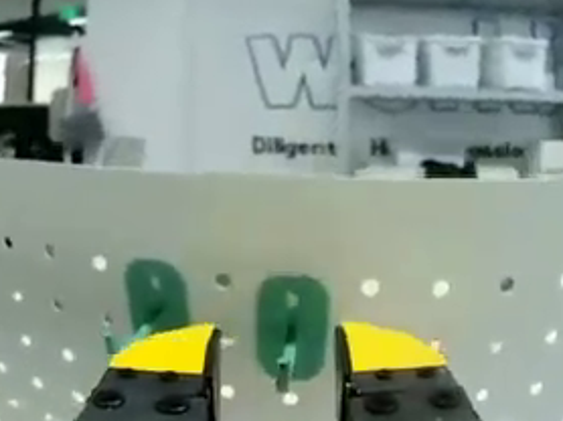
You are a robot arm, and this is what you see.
the pegboard at 533,314 ↔ the green hook at 288,324 distance (inches)	3.7
pixel 223,94 ↔ pixel 152,245 distance (inches)	104.9
pixel 225,391 ↔ pixel 357,288 distance (inches)	2.8
pixel 323,288 ↔ pixel 503,369 distance (inches)	3.3
the green hook at 288,324 depth (inches)	6.1
distance from camera to the pegboard at 533,314 (inches)	5.6
